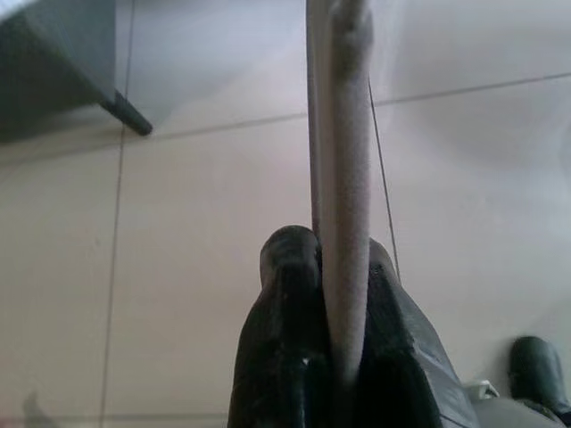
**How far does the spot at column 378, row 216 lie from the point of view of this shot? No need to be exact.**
63 cm

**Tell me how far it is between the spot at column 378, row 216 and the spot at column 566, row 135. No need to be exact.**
36 cm

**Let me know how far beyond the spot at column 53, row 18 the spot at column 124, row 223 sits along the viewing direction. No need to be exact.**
27 cm

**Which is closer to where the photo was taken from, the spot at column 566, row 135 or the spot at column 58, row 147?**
the spot at column 566, row 135

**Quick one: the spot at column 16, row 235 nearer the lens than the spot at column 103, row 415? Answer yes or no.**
no

